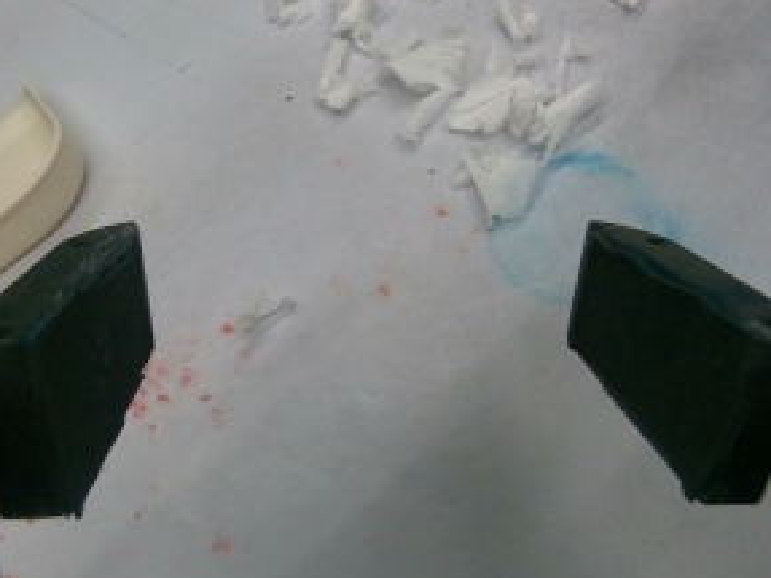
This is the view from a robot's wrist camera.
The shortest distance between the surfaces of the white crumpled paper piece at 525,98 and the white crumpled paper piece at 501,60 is 0.4 in.
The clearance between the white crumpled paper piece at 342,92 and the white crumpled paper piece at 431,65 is 0.4 in.
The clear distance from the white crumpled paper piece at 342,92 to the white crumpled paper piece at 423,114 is 0.9 in.
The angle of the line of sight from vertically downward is 35 degrees.
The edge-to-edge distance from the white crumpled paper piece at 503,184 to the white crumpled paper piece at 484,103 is 0.4 in.
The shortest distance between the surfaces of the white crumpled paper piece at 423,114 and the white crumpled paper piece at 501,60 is 0.5 in.
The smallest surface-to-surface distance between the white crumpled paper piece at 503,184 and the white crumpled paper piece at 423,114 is 0.8 in.
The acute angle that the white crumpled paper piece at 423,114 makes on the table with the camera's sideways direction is 55 degrees.
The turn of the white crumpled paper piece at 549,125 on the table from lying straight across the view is 46 degrees.
